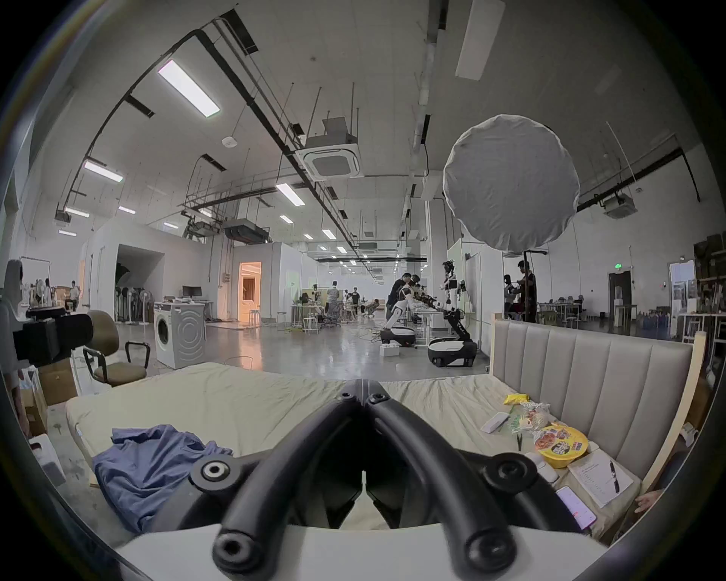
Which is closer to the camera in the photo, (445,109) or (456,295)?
(456,295)

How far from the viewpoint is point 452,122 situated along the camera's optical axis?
3.734m

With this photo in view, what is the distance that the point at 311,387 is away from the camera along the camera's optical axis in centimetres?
105.3

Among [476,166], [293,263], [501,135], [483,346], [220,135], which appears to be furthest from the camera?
[293,263]

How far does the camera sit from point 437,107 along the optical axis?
11.099ft

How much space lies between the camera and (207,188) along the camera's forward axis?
6140 millimetres

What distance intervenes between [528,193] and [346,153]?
2949 millimetres

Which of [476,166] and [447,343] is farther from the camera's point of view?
[447,343]

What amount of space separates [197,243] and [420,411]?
866.0 cm

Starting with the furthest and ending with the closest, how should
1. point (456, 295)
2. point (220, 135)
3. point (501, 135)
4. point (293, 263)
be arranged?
point (293, 263) → point (220, 135) → point (456, 295) → point (501, 135)

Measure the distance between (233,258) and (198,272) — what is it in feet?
4.855

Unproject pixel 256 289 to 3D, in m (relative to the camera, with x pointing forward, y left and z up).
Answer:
(7.223, 3.880, 0.043)

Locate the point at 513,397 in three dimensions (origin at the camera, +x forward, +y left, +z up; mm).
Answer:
(724, -667, -475)

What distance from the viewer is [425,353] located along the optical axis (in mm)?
3566

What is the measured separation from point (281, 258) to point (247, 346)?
3.815 m

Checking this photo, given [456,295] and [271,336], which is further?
[271,336]

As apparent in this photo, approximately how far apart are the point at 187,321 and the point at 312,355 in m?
2.126

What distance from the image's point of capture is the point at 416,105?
3.512 m

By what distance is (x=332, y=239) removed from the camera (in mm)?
7945

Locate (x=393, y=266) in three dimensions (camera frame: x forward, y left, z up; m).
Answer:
(7.749, -1.087, 0.886)

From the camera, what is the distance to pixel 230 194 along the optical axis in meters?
6.364

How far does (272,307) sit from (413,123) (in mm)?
6987

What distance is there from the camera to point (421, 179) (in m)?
6.176
